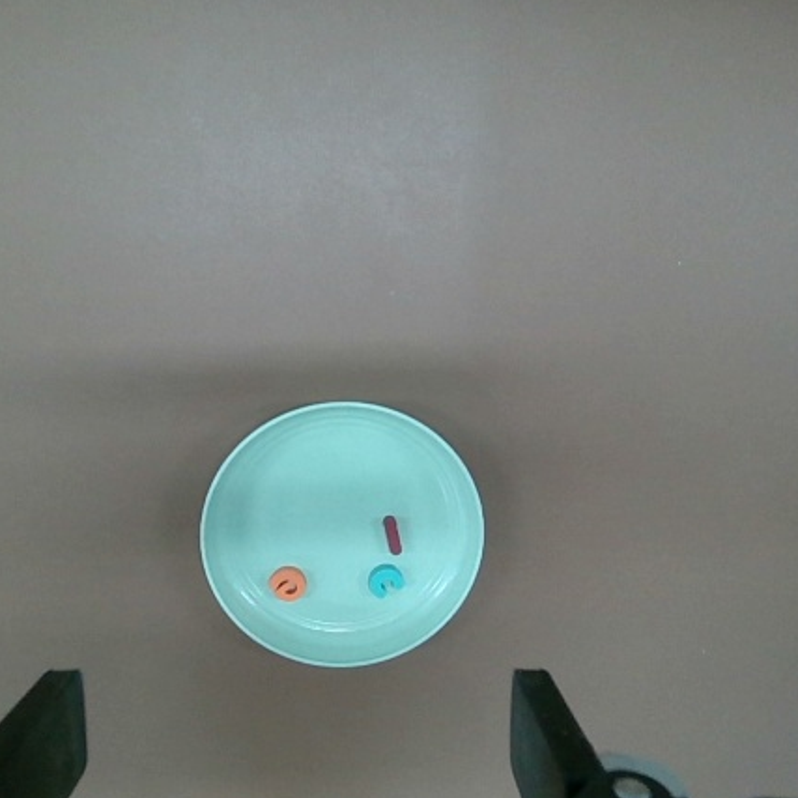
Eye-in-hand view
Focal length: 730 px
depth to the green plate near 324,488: 51.8 cm.
